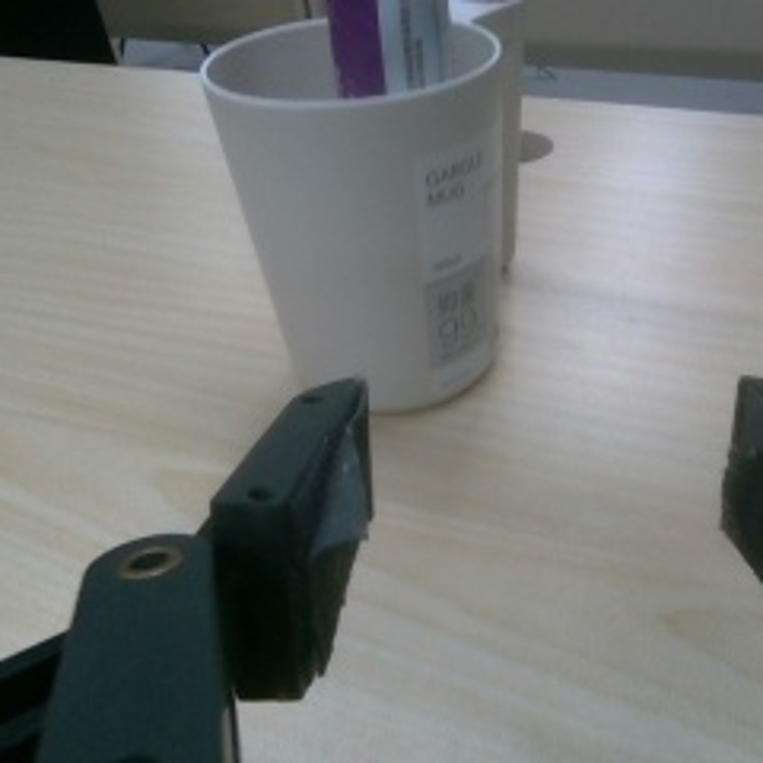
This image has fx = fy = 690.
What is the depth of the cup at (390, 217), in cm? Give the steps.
Actual span ≈ 6.6 cm
Edge pixels: (246, 217), (497, 217)
Span in pixels = 497 - 246 = 251 px
Distance = focal length · actual span / span in pixels = 690 · 6.6 / 251 = 18.1 cm
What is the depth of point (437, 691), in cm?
15.1
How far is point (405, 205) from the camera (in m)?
0.17
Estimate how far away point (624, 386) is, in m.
0.23
